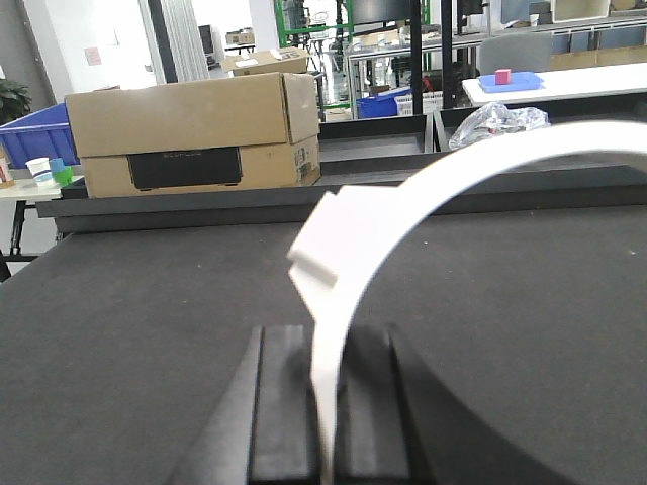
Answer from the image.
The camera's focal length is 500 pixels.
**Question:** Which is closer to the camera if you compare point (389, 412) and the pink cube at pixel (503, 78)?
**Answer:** point (389, 412)

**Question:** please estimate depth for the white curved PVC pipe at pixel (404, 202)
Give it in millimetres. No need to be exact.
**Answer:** ~95 mm

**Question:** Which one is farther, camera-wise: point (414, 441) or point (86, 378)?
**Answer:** point (86, 378)

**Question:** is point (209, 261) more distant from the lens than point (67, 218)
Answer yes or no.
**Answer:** no

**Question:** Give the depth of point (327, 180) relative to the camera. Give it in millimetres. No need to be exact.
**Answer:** ~1200 mm

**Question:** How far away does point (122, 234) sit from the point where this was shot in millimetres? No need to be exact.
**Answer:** ~1069 mm

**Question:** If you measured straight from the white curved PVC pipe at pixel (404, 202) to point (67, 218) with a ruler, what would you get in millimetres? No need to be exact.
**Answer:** ~1149 mm

